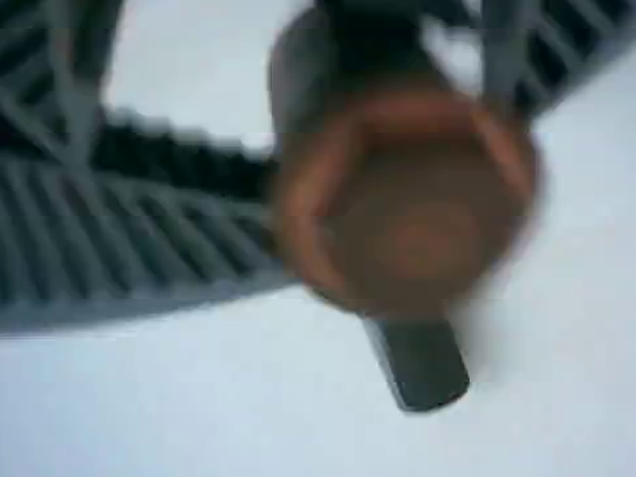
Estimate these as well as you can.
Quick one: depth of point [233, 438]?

22.1 centimetres

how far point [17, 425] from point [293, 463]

10.1 centimetres

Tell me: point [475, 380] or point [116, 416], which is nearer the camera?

point [116, 416]

